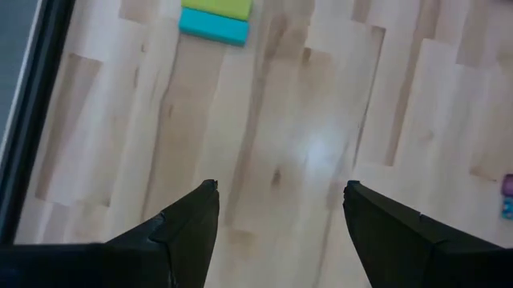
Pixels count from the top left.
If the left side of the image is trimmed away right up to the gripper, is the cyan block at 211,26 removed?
Yes

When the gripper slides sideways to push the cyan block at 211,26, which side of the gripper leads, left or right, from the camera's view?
Left

